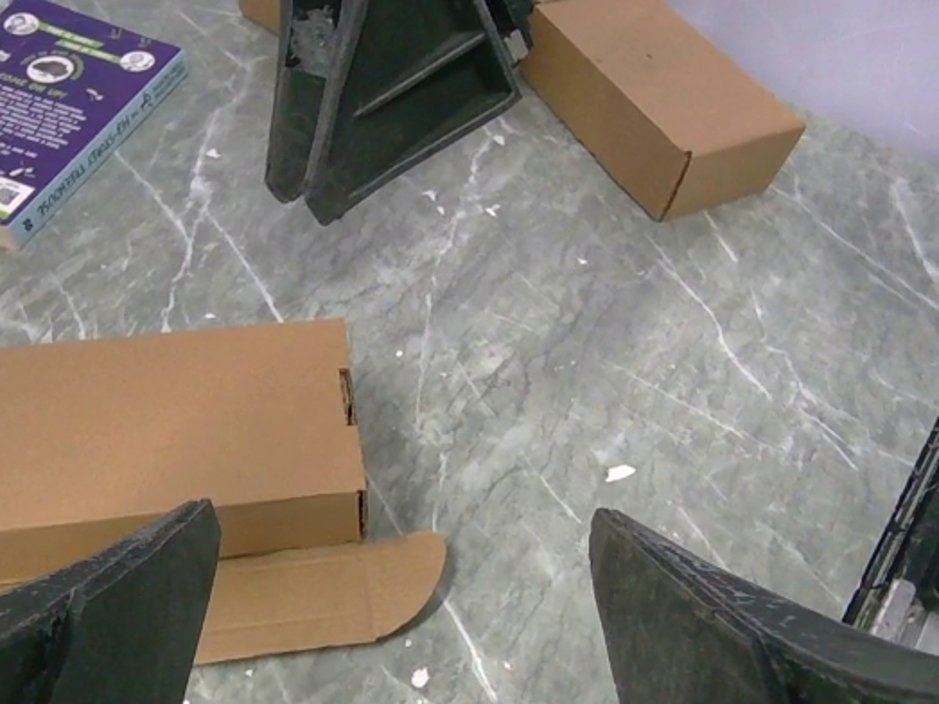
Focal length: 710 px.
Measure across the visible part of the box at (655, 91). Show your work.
Real span: about 11.2 cm
Edge pixels: (598, 158), (703, 37)
Span in the image = sqrt((703 - 598)^2 + (158 - 37)^2) = 160 px
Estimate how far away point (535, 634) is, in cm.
30.8
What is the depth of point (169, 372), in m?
0.31
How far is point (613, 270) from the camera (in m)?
0.43
